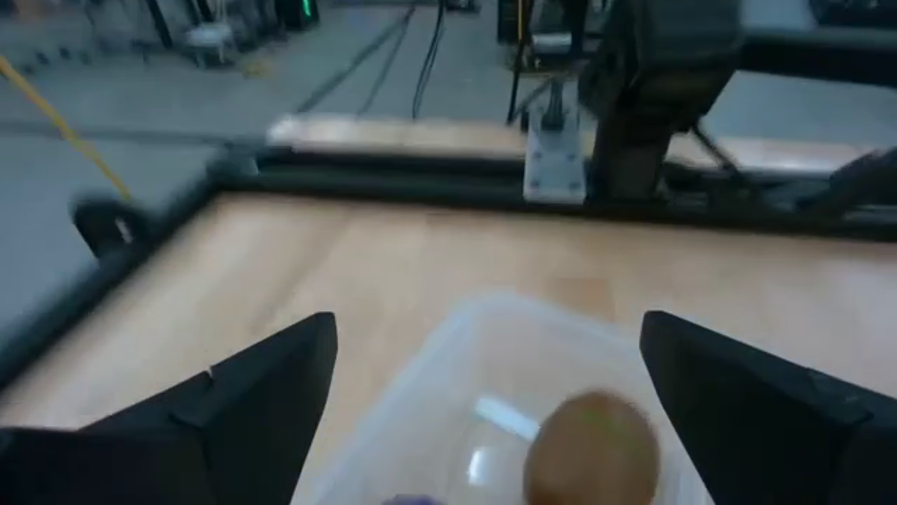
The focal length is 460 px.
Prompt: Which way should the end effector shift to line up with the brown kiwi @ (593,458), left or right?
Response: right

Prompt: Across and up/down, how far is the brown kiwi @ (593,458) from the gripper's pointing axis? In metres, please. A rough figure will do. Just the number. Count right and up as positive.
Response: (0.05, -0.08)

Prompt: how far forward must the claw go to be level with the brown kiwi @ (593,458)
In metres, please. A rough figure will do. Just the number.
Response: 0.04

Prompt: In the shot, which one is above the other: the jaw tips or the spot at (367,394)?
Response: the jaw tips

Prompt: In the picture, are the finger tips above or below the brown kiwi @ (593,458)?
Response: above

